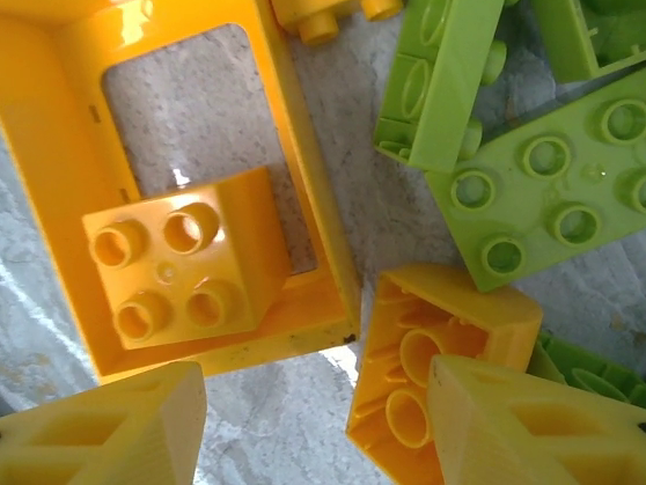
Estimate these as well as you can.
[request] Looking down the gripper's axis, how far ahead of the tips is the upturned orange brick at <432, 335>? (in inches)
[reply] 0.4in
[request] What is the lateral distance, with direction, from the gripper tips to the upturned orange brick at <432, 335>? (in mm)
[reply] Right 26mm
